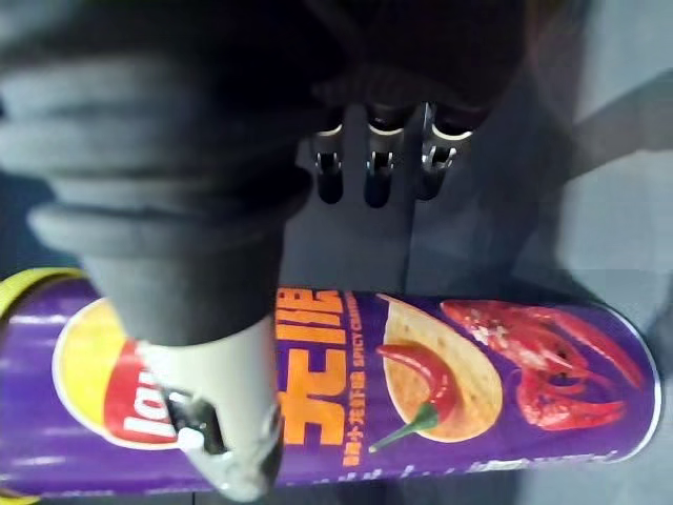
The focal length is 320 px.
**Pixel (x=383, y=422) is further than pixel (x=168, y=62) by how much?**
58 millimetres.

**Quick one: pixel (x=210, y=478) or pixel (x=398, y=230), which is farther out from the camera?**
Pixel (x=398, y=230).

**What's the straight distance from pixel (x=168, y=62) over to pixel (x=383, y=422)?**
100 millimetres.

